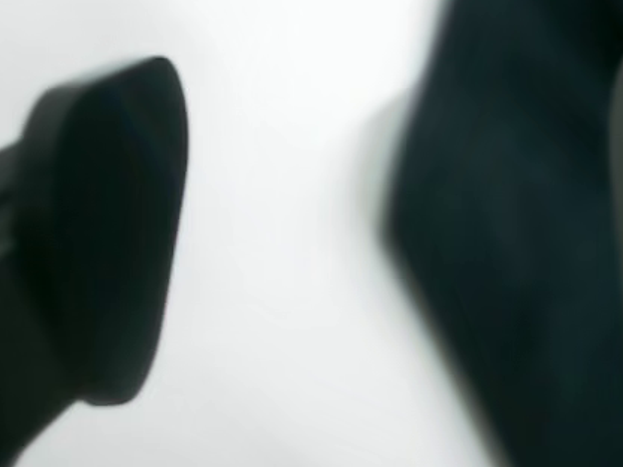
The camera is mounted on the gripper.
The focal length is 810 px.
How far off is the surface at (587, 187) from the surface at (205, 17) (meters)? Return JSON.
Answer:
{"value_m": 0.143}
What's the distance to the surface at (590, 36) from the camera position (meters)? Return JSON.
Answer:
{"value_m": 0.255}
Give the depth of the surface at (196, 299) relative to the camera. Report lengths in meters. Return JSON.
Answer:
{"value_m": 0.271}
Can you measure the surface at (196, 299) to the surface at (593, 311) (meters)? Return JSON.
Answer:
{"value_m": 0.125}
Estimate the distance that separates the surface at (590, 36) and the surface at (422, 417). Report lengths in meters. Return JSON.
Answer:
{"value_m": 0.134}
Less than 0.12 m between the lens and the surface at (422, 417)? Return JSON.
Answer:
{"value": false}
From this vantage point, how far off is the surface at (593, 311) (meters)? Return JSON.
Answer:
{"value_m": 0.243}
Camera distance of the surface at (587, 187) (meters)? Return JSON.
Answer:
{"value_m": 0.250}
